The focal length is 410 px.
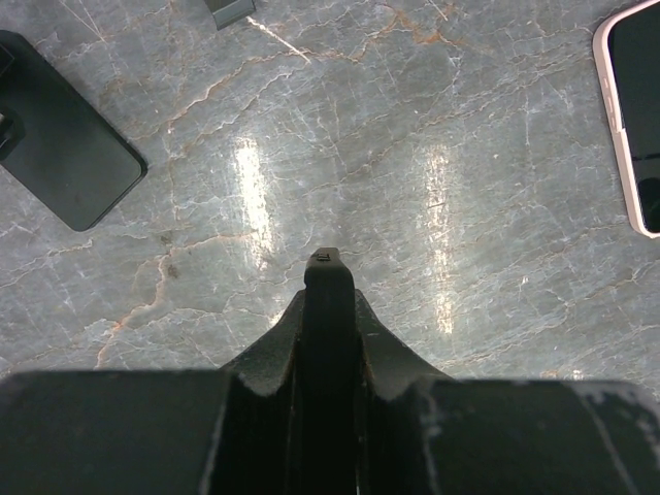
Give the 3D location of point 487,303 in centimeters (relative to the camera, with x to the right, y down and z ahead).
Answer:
(11.5, 4.1, 30.6)

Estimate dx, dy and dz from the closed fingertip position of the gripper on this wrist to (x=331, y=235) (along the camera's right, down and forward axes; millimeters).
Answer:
(-1, -28, 139)

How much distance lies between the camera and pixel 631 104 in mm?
256

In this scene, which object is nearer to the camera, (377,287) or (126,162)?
(126,162)

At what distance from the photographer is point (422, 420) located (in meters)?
0.03

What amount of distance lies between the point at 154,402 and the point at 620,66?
316mm

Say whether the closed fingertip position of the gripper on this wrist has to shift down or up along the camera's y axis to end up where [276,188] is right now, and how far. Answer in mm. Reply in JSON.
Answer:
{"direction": "up", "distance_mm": 60}

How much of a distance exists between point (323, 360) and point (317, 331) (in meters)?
0.01

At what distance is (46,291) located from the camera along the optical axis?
297mm

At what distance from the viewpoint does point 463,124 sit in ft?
0.88

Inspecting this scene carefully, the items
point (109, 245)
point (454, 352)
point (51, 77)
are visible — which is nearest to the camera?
point (51, 77)

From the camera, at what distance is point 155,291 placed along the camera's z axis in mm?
298

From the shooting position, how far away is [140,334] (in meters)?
0.31

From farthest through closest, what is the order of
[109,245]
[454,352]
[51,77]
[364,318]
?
1. [454,352]
2. [109,245]
3. [51,77]
4. [364,318]

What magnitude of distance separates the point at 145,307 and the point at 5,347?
118mm

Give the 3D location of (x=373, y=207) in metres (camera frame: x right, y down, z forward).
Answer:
(0.027, -0.029, 0.283)

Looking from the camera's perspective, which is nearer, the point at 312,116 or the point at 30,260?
the point at 312,116

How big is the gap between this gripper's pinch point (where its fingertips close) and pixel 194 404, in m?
0.12

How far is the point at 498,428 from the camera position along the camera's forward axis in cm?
3.1

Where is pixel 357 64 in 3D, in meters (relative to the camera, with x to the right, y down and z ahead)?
(0.014, -0.117, 0.255)

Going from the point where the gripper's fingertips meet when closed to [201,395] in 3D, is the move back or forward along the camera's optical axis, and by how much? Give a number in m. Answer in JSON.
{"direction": "back", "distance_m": 0.116}

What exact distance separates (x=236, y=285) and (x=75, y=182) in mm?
127

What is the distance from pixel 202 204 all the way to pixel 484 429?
0.27 metres

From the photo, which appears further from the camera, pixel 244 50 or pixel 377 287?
pixel 377 287

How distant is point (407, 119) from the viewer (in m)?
0.27

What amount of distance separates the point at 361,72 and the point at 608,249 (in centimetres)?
22.0

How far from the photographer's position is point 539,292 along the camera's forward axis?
0.30 m
